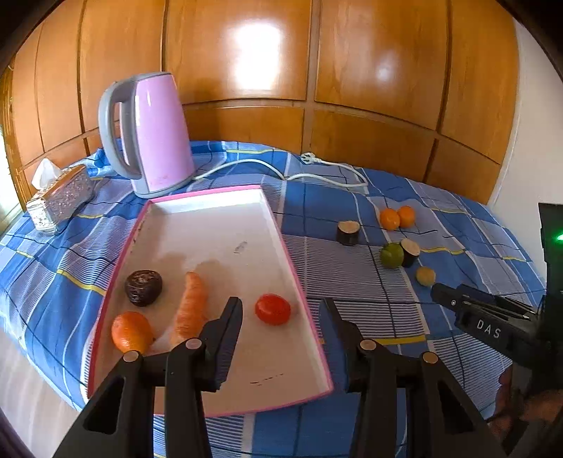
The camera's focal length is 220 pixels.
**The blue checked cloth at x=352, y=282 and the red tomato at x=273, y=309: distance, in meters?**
Approximately 0.108 meters.

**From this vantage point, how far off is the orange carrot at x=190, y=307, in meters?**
Roughly 0.166 meters from the viewpoint.

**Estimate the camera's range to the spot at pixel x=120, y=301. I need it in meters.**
About 0.175 meters.

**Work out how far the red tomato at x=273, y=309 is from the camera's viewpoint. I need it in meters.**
About 0.173 meters from the camera.

